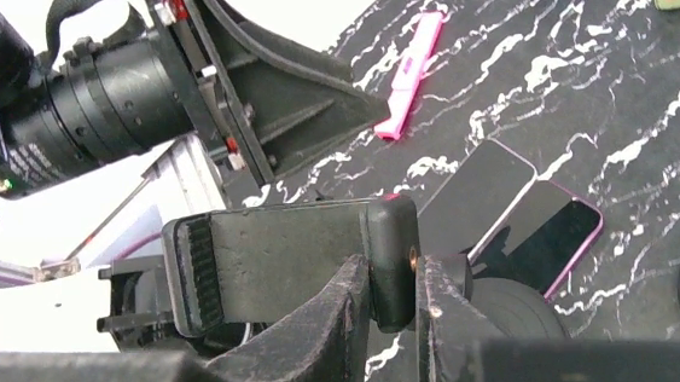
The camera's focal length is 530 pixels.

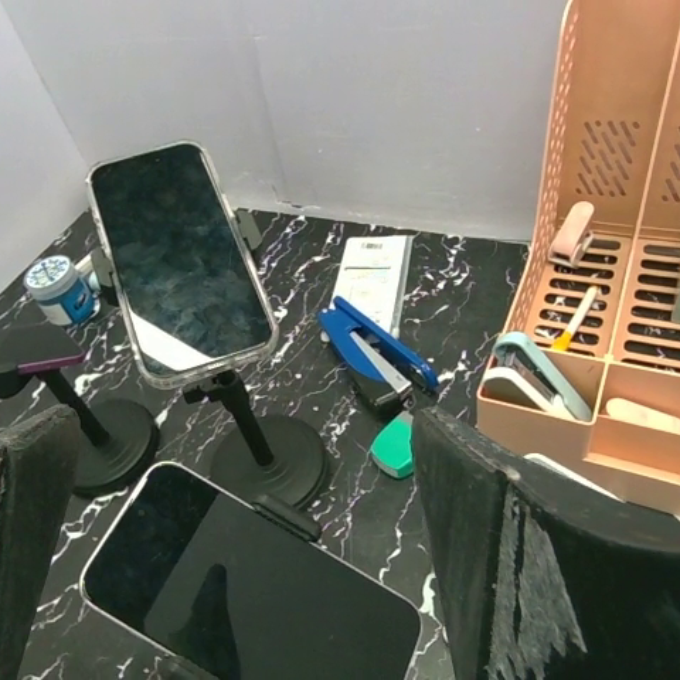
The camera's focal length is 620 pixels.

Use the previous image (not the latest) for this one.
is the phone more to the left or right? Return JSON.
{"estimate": "right"}
